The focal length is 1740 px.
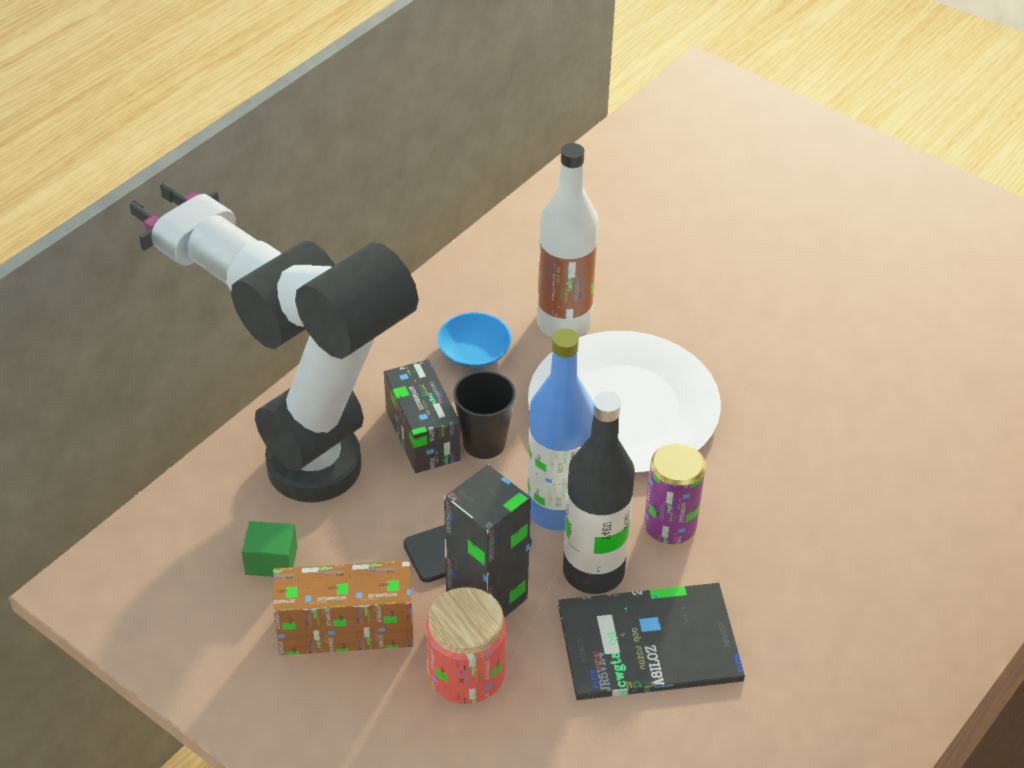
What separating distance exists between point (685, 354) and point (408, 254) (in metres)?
0.613

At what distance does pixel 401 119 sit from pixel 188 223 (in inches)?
22.74

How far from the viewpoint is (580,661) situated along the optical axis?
2014mm

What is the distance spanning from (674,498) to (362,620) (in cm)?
39.8

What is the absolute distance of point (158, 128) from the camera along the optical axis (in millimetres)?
4104

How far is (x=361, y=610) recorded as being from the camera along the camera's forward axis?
1977 millimetres

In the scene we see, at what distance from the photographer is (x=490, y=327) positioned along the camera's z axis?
2385mm

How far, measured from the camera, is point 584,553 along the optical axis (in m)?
2.043

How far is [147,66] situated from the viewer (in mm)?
4268

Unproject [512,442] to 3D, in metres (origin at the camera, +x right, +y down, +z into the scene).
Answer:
(0.001, 0.076, 2.260)

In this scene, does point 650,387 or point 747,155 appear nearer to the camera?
point 650,387

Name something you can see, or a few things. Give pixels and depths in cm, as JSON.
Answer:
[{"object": "jar", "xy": [466, 645], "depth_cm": 190.6}, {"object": "book", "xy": [649, 641], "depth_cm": 203.5}]

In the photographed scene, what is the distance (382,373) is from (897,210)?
82.2 cm

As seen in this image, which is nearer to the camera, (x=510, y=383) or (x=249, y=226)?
(x=510, y=383)

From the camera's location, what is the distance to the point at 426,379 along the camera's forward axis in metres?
2.230

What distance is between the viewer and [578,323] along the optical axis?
2373 mm

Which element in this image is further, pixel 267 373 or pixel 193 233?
pixel 267 373

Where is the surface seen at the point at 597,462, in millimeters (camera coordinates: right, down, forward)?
(95, 88, 1944)
